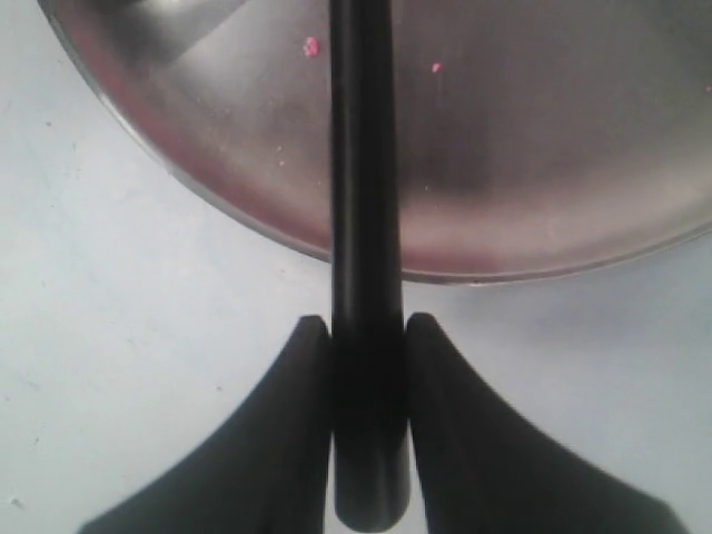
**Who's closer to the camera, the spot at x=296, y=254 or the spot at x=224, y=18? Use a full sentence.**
Of the spot at x=224, y=18 and the spot at x=296, y=254, the one nearer the lens is the spot at x=224, y=18.

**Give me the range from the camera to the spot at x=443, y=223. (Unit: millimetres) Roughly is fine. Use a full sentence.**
The camera sees the spot at x=443, y=223 at a depth of 160 mm.

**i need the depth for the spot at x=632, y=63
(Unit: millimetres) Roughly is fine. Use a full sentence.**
The spot at x=632, y=63 has a depth from the camera of 150 mm.

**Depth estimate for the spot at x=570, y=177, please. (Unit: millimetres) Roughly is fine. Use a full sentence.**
The estimated depth of the spot at x=570, y=177 from the camera is 156 mm.

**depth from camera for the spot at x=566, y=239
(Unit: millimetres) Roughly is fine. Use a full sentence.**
The distance from the camera to the spot at x=566, y=239 comes out to 155 mm.

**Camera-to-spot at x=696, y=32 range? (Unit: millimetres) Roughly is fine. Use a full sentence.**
From the viewpoint of this photo, the spot at x=696, y=32 is 147 mm away.

